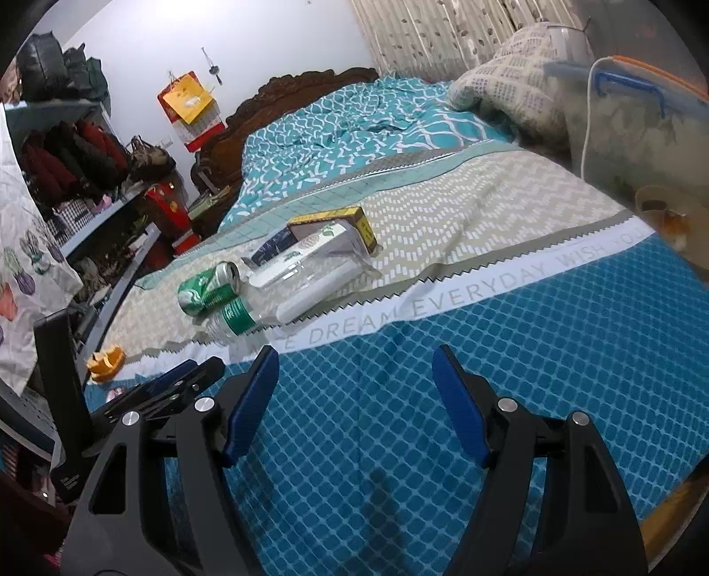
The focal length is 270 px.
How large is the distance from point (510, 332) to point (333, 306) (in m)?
0.182

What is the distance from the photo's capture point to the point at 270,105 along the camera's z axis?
1771 mm

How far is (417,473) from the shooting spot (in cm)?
14.5

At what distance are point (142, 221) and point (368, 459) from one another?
2176 mm

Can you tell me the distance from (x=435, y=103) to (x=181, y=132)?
6.471ft

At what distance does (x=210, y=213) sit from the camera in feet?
5.704

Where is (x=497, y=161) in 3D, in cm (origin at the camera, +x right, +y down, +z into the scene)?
(25.8, -22.2, 41.0)

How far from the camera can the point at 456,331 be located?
0.710 feet

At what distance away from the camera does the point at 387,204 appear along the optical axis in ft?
1.474

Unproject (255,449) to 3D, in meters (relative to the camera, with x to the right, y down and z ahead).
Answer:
(-0.086, 0.142, 0.196)

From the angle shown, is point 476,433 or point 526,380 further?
point 526,380

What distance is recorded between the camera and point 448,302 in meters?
0.242

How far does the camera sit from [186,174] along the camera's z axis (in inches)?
72.96

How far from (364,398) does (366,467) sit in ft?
0.183

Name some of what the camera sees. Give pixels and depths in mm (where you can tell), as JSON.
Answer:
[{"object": "orange peel", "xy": [104, 359]}, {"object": "clear plastic bottle", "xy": [288, 293]}, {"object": "crushed green can", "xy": [207, 288], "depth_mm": 363}, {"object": "round beige bin", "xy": [678, 222]}]

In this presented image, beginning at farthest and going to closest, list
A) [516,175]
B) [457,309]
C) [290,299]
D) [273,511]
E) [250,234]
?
[250,234] > [516,175] > [290,299] > [457,309] > [273,511]

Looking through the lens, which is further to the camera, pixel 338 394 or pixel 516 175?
pixel 516 175

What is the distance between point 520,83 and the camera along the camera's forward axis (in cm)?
42.8
